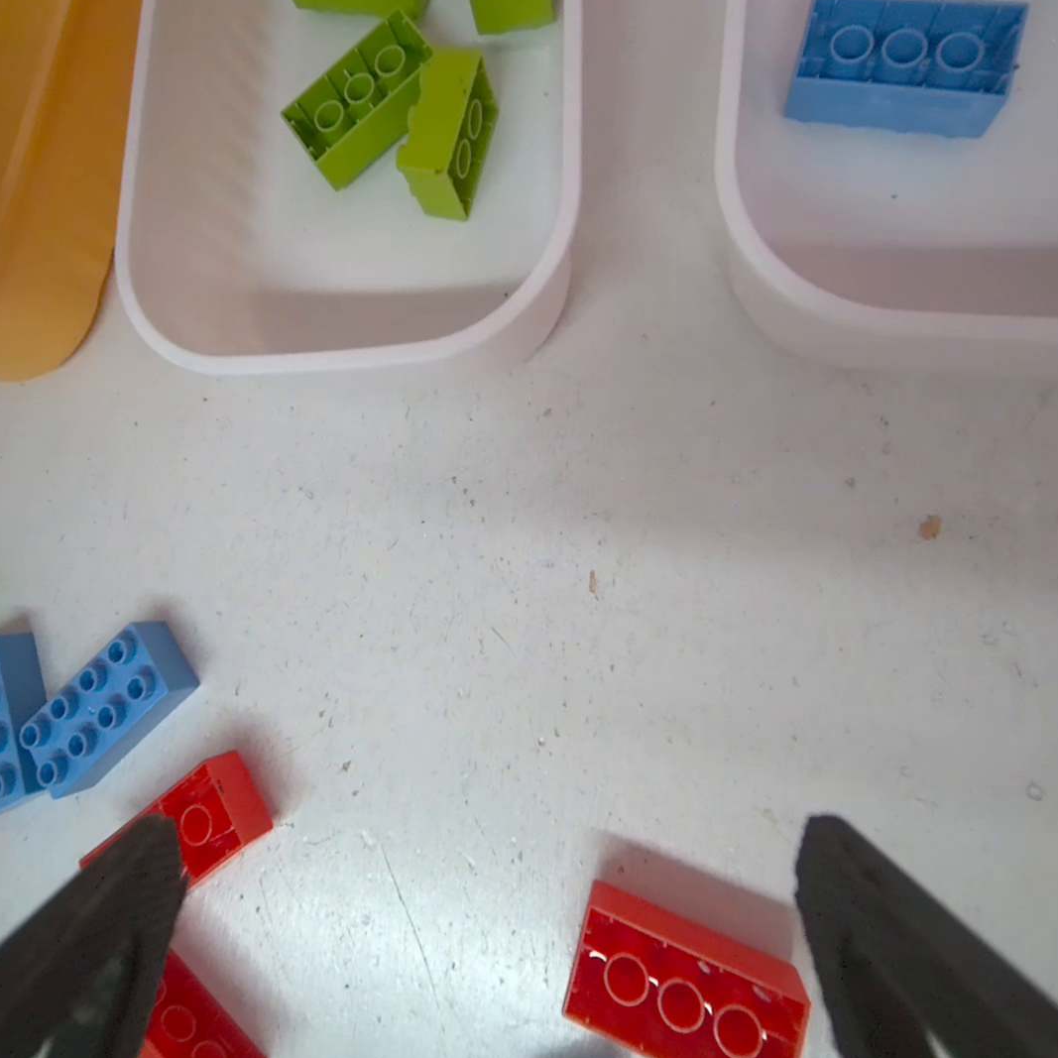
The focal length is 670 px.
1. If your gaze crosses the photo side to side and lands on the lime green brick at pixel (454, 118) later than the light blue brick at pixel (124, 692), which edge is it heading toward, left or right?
Right
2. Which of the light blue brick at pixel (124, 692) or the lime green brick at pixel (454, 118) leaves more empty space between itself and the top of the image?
The light blue brick
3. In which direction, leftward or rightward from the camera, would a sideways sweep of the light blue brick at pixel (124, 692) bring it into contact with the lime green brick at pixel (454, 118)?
Rightward
